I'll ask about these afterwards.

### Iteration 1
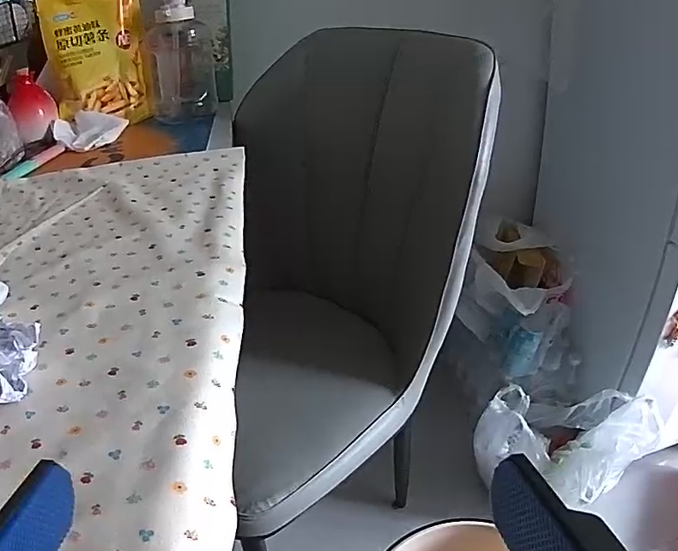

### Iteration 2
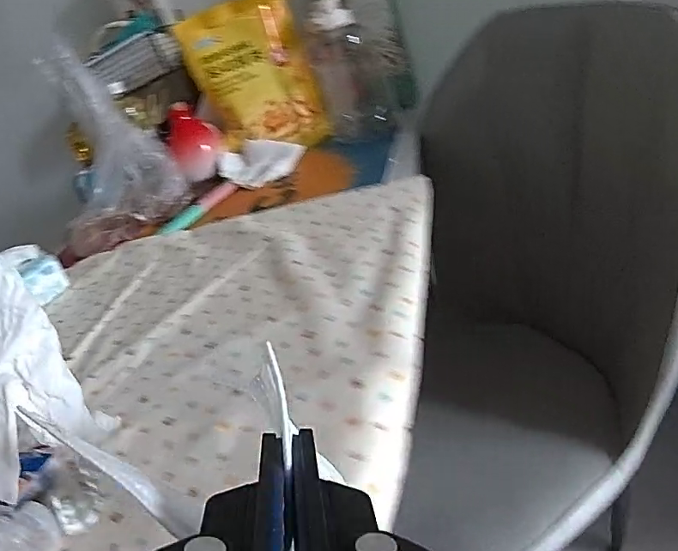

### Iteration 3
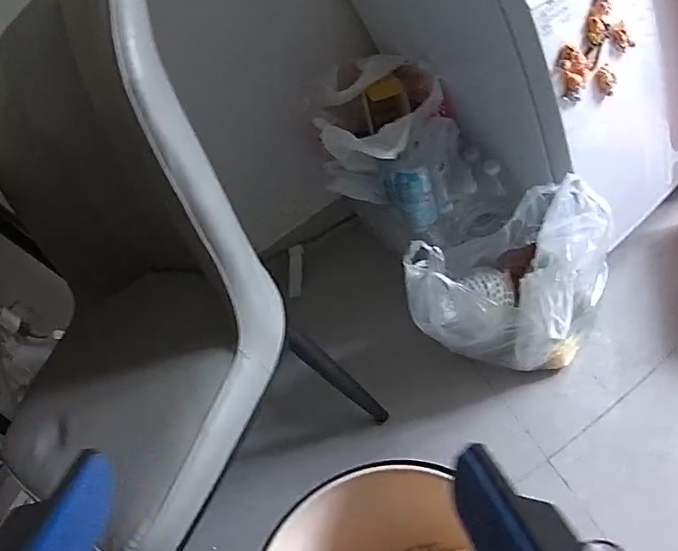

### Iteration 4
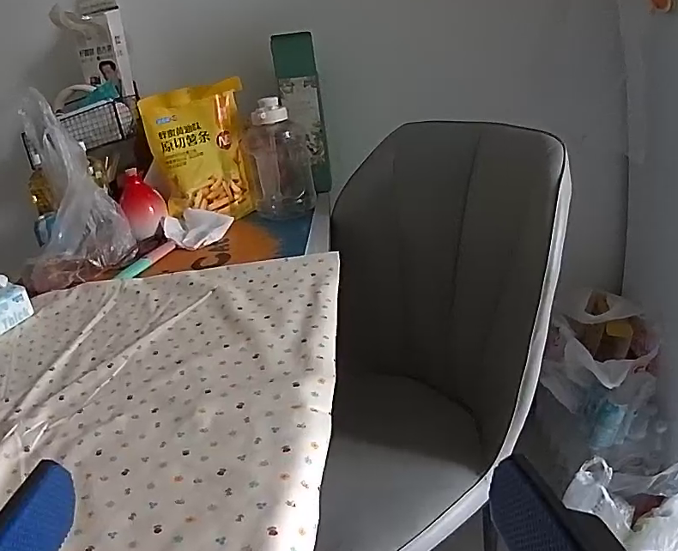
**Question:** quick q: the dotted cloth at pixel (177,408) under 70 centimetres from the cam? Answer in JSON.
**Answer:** {"estimate": true}

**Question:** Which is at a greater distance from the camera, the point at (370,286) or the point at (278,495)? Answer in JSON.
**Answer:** {"estimate": "point at (370,286)"}

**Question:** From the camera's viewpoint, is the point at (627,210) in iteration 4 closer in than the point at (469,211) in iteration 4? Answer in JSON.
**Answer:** {"estimate": false}

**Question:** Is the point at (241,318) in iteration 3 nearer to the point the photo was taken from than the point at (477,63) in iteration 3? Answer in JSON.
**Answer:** {"estimate": true}

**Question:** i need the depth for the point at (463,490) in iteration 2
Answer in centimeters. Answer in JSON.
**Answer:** {"estimate_cm": 56.8}

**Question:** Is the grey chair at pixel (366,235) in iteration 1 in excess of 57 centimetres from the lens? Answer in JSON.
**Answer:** {"estimate": true}

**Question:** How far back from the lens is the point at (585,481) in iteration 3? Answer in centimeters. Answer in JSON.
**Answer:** {"estimate_cm": 71.6}

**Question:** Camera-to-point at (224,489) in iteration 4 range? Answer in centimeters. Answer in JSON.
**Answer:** {"estimate_cm": 38.0}

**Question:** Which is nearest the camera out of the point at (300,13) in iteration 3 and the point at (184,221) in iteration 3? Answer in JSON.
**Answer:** {"estimate": "point at (184,221) in iteration 3"}

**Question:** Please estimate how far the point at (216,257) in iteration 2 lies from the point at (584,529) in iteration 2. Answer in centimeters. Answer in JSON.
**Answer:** {"estimate_cm": 84.6}

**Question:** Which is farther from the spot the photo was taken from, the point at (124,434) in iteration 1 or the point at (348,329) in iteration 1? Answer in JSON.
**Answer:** {"estimate": "point at (348,329) in iteration 1"}

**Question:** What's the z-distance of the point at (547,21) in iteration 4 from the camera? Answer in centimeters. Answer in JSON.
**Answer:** {"estimate_cm": 102.4}

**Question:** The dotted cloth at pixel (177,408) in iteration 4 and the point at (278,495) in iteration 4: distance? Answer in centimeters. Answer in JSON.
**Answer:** {"estimate_cm": 16.6}

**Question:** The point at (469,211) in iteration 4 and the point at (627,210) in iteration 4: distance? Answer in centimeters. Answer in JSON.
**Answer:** {"estimate_cm": 60.8}

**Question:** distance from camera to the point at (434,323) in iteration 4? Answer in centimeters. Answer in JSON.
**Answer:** {"estimate_cm": 91.9}

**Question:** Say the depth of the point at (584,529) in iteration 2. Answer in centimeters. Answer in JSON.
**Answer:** {"estimate_cm": 85.7}

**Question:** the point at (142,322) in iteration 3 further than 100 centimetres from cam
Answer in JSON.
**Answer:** {"estimate": false}

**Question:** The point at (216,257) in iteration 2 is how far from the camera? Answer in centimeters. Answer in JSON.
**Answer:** {"estimate_cm": 58.9}

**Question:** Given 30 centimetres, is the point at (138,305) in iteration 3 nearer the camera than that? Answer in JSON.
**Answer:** {"estimate": false}

